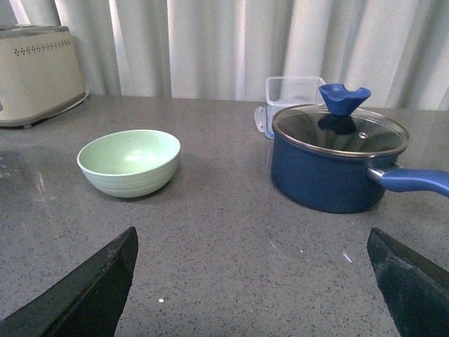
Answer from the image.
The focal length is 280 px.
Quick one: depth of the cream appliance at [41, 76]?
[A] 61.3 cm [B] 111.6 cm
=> A
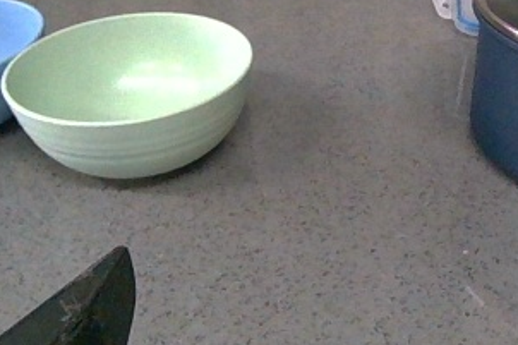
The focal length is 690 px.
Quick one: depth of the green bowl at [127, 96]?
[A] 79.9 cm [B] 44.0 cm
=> B
